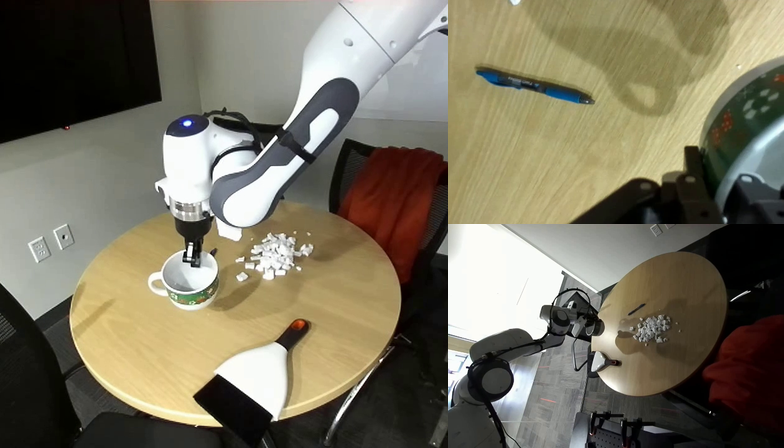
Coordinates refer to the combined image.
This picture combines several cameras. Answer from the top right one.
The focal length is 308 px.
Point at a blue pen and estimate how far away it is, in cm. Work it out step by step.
Location: (534, 86)
Endpoints: (475, 72), (594, 101)
Apparent span = sqrt((594 - 475)^2 + (101 - 72)^2) = 122 px
Physical span: about 14.1 cm
Depth = focal length * physical span / apparent span = 308 * 14.1 / 122 = 35.6 cm
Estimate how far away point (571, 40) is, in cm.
30.5
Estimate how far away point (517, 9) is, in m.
0.303
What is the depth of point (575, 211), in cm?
41.9
